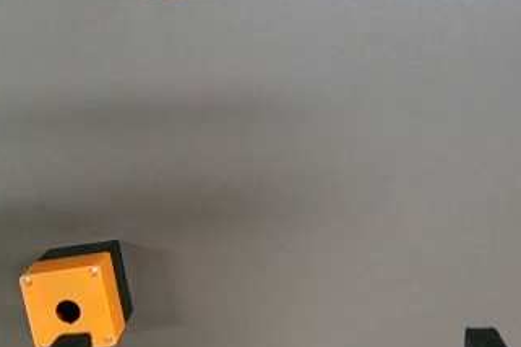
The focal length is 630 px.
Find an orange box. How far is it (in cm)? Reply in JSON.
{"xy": [75, 287], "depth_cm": 55.4}
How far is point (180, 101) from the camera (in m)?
0.593
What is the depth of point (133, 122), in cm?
59.5
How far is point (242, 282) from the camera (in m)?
0.627
